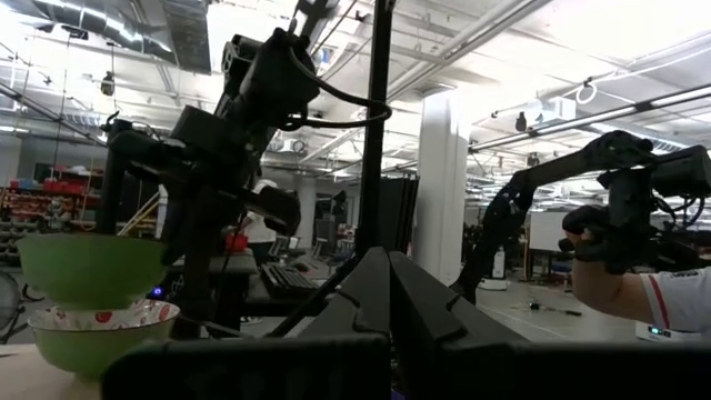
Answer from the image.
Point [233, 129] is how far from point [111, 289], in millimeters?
170 mm

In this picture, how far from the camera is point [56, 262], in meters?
0.279 m

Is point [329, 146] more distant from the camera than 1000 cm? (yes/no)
No

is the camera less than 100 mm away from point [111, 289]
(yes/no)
No

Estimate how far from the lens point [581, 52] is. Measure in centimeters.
336.4 cm

